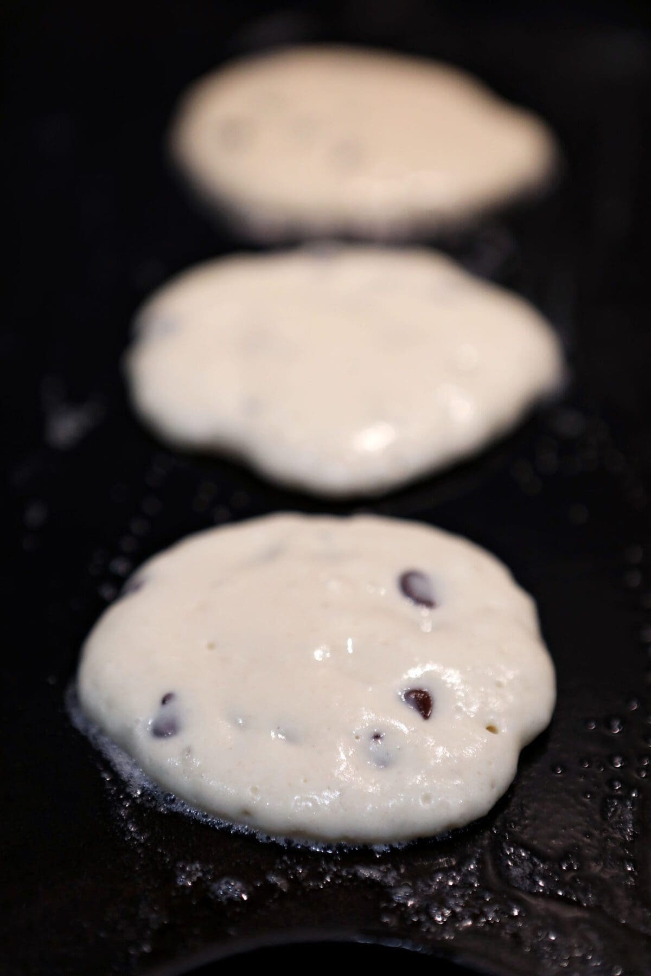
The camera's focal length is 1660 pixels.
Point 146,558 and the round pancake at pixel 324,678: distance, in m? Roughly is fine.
about 0.07 m

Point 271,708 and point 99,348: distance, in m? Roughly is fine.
about 0.15 m

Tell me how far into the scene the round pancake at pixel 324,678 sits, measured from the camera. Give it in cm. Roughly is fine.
about 36 cm

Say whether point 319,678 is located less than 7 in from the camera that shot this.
no

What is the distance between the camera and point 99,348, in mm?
about 464 mm

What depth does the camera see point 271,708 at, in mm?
about 352 mm

